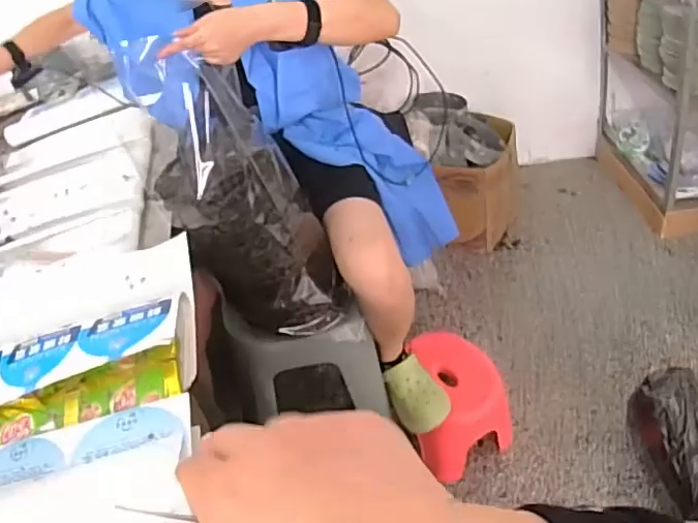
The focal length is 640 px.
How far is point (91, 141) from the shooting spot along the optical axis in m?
1.336

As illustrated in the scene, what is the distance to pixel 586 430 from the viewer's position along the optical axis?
1462 mm

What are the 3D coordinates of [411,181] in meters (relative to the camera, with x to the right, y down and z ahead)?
(0.132, -0.168, 1.324)

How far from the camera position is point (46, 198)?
1.210 meters

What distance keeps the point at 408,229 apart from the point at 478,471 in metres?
0.585

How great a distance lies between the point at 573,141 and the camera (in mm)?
2249

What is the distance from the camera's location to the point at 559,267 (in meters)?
1.897

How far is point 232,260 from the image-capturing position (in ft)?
3.375

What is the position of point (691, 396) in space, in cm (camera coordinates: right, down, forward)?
(76.9, 24.9, 123.5)

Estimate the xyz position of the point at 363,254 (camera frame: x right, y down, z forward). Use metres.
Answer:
(0.023, -0.011, 1.031)

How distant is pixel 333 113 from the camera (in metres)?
1.186

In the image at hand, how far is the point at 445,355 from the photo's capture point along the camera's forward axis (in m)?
1.453

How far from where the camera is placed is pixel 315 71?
1127 mm
